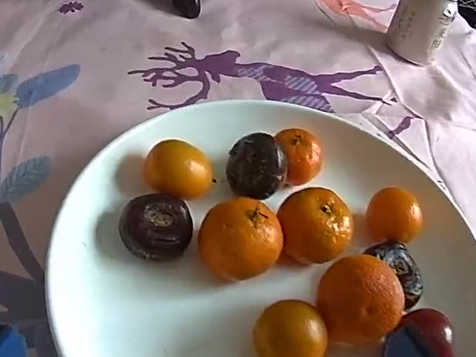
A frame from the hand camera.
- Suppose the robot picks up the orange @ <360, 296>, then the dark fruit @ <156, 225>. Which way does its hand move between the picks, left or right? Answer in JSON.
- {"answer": "left"}
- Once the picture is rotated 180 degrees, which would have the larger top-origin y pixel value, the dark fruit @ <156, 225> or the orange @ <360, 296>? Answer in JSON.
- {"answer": "the dark fruit"}
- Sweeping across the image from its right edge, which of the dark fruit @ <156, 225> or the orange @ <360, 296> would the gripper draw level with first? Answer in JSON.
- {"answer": "the orange"}
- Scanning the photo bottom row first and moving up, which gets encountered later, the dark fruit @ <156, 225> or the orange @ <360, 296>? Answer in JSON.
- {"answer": "the dark fruit"}
